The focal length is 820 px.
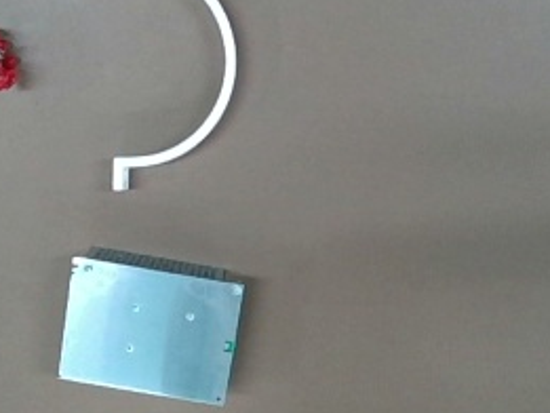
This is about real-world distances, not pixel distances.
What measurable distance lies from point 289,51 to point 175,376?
26.3cm

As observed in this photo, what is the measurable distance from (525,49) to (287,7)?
183mm

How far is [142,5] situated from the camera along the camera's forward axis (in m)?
0.61

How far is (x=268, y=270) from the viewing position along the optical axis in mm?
655

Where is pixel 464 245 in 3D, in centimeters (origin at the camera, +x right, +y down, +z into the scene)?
(14.7, 2.9, 65.5)

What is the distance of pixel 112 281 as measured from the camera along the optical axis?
2.015 feet

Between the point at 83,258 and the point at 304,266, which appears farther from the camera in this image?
the point at 304,266

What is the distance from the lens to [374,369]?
2.208 ft

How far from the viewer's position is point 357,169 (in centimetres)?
64.1

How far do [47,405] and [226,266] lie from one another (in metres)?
0.19

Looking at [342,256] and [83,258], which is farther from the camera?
[342,256]

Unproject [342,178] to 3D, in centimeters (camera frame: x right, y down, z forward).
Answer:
(5.1, -2.3, 64.2)

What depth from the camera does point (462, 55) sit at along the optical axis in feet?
2.06

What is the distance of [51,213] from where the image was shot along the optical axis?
64.1 cm

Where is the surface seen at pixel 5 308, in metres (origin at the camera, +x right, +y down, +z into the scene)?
(-0.220, 0.083, 0.656)

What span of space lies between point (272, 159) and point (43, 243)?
19.6 centimetres

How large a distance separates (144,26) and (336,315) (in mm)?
273

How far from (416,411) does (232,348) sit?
0.17m

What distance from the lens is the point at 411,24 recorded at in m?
0.62

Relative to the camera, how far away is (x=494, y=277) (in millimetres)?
661
